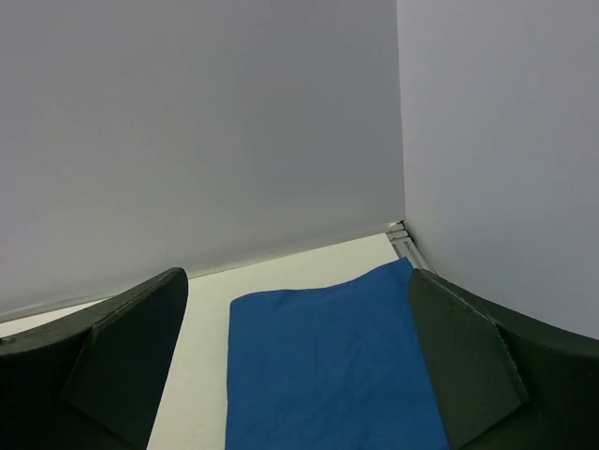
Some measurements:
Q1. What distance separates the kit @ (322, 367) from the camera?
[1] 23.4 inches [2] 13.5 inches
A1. [1]

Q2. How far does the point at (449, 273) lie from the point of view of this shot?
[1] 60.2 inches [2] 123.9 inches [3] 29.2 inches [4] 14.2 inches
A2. [3]

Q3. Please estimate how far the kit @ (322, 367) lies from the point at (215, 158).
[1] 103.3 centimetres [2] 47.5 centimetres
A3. [2]

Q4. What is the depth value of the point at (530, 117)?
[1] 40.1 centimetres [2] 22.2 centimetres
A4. [1]

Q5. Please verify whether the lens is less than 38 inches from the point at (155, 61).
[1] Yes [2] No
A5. [1]

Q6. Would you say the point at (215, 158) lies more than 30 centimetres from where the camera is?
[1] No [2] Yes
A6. [2]

